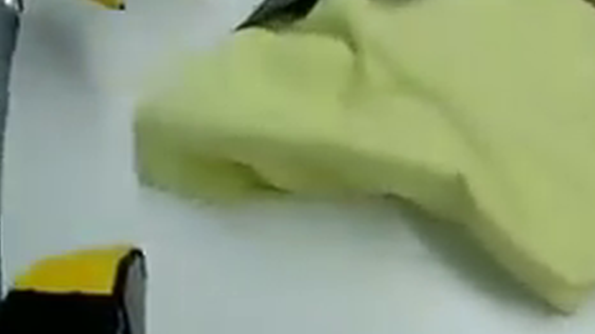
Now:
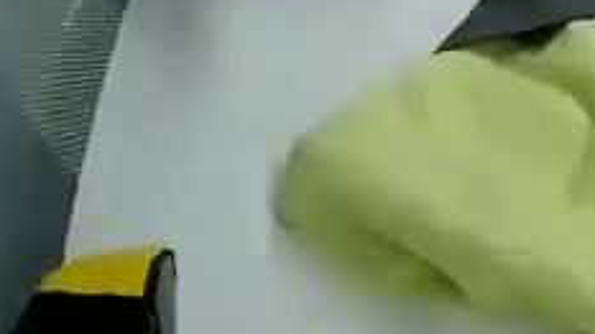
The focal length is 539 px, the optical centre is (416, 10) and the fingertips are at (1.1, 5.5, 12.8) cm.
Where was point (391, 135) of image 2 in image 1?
[203, 88]
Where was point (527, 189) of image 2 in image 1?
[314, 108]
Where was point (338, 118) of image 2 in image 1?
[168, 89]
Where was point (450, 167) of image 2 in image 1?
[252, 106]
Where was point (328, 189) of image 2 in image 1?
[167, 135]
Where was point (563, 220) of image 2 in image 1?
[348, 122]
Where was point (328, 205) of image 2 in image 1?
[171, 147]
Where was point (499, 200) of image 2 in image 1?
[294, 119]
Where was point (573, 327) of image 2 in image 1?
[378, 192]
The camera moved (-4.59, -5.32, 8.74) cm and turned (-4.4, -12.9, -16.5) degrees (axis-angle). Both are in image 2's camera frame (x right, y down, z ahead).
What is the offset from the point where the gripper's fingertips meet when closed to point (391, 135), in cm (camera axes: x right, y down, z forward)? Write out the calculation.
Match in image 1: (203, 88)
Lens distortion: noticeable, but triangulation still works here
Without the rotation = (203, 88) rotated by (4.4, 12.9, 16.5) degrees = (327, 0)
Parallax in y = 0 - 135 = -135 px
Pixels from centre = 0 - 10 = -10 px
Depth = (focal length * move down - pixels from centre * move ahead) / parallax = (539 * (-5.32) - (-10) * 8.74) / (-135) = (-2867.48 - (-87.4)) / (-135) = -2780.08 / (-135) = 20.6 cm
Right of the camera = (x - centre x) * depth / focal length = (391 - 416) * 20.6 / 539 = -1.0 cm
Down from the camera = (y - centre y) * depth / focal length = (135 - 10) * 20.6 / 539 = 4.8 cm
From the fingertips = (right, down, depth) - fingertips = (-1.0, 4.8, 20.6) - (1.1, 5.5, 12.8) = (-2.1, -0.7, 7.8) cm
Between the fingers? no
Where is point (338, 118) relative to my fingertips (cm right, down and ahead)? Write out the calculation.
Match in image 1: (168, 89)
Lens distortion: noticeable, but triangulation still works here
Without the rotation = (168, 89) rotated by (4.4, 12.9, 16.5) degrees = (297, -8)
Parallax in y = -8 - 118 = -126 px
Pixels from centre = -8 - 10 = -18 px
Depth = (focal length * move down - pixels from centre * move ahead) / parallax = (539 * (-5.32) - (-18) * 8.74) / (-126) = (-2867.48 - (-157.32)) / (-126) = -2710.16 / (-126) = 21.5 cm
Right of the camera = (x - centre x) * depth / focal length = (338 - 416) * 21.5 / 539 = -3.1 cm
Down from the camera = (y - centre y) * depth / focal length = (118 - 10) * 21.5 / 539 = 4.3 cm
From the fingertips = (right, down, depth) - fingertips = (-3.1, 4.3, 21.5) - (1.1, 5.5, 12.8) = (-4.2, -1.2, 8.7) cm
Between the fingers? no
